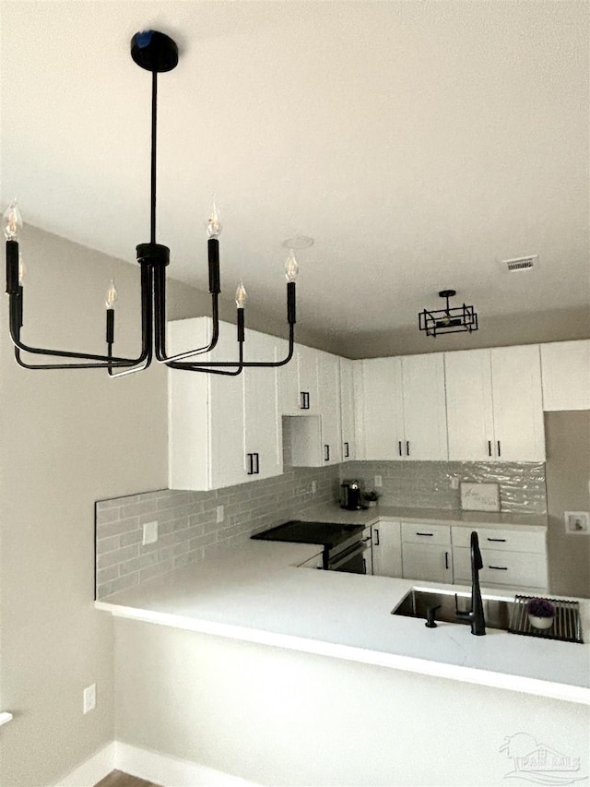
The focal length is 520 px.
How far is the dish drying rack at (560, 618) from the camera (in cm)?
224.8
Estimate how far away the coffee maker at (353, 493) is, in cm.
489.1
